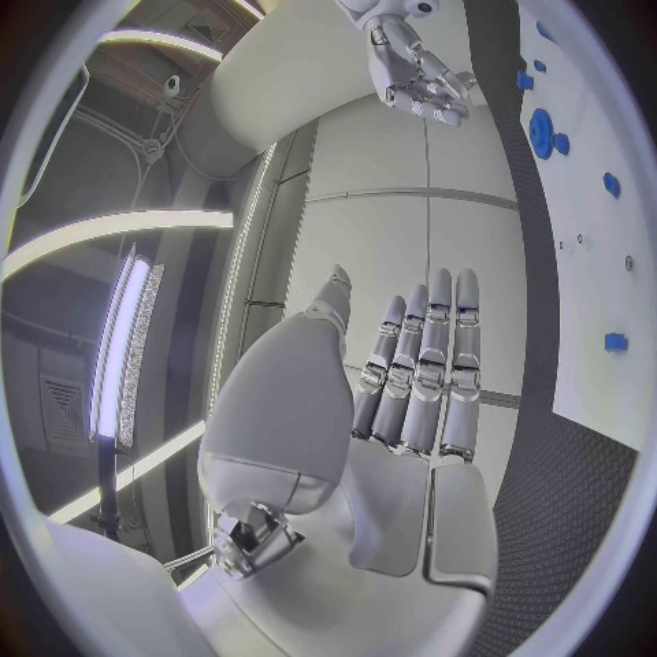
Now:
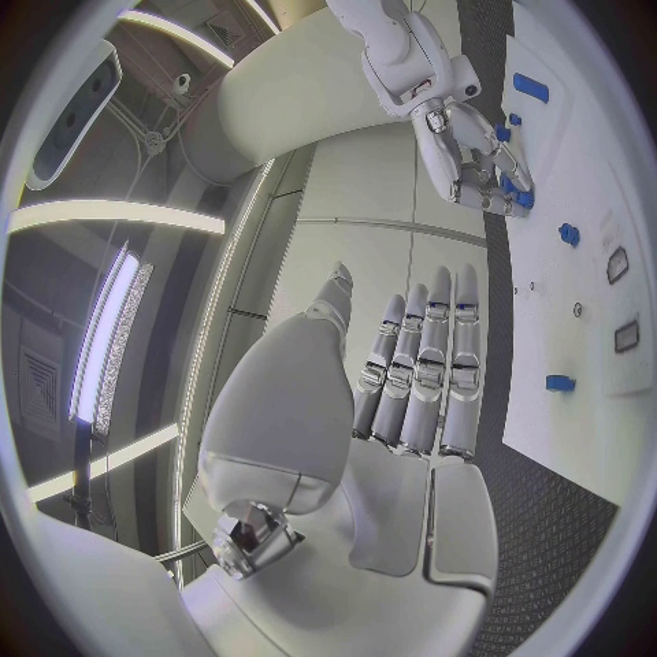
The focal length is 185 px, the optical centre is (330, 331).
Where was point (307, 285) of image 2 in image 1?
[323, 265]
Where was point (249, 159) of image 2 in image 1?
[251, 148]
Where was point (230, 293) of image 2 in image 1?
[245, 285]
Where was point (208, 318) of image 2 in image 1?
[226, 313]
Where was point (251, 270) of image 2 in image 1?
[264, 259]
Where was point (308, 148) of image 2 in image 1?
[310, 126]
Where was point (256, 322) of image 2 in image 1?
[274, 311]
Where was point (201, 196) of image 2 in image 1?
[207, 193]
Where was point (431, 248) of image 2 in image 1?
[450, 213]
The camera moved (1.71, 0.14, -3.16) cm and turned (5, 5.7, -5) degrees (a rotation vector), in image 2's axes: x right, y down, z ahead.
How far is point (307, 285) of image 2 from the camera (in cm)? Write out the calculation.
Same point in image 1: (323, 265)
Lens distortion: too large to triangulate
Depth by eye ≈ 119.4 cm
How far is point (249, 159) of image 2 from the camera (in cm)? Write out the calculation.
Same point in image 1: (251, 148)
Lens distortion: too large to triangulate
Depth by eye ≈ 150.5 cm
